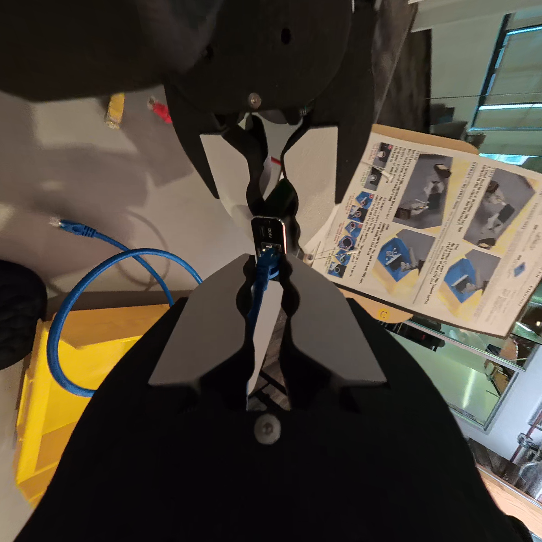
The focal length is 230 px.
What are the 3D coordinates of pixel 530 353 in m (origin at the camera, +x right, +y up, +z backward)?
(3.268, -1.044, -2.866)

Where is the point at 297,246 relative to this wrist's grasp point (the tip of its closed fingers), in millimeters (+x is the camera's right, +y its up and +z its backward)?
(20, 10, -14)

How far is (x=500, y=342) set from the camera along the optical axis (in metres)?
3.64

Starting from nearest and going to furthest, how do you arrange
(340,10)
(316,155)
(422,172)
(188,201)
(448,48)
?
1. (340,10)
2. (316,155)
3. (188,201)
4. (422,172)
5. (448,48)

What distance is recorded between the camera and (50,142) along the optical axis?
0.23 meters

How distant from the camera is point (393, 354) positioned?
7.1 cm

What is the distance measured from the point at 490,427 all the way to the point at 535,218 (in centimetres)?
416.9

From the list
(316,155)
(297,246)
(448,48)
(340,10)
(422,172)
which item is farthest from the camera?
(448,48)

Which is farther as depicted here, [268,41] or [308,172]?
[308,172]

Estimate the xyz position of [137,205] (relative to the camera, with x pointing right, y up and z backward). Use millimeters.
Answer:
(-179, 88, -306)

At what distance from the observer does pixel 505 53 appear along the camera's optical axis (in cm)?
296.7

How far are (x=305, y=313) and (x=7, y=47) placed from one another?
0.09m

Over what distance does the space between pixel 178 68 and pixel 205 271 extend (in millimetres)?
417

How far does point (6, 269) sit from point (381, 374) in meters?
0.33

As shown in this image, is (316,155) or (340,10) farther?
(316,155)

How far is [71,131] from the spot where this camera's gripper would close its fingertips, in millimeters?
260

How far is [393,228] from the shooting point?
42.4cm

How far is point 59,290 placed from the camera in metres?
0.27

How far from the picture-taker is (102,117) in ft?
0.81

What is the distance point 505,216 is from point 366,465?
531mm

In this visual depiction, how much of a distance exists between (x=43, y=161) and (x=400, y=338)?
16.742 feet

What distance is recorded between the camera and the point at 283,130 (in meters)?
0.47

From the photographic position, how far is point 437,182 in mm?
397

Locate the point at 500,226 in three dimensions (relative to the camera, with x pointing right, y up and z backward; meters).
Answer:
(0.396, 0.077, -0.393)

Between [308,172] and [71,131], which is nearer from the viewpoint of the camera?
[308,172]

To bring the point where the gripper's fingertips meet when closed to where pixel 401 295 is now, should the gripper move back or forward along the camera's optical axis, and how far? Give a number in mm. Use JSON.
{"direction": "forward", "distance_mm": 288}

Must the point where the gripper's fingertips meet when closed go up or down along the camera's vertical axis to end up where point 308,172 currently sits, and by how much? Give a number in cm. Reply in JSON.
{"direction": "up", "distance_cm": 4.4}
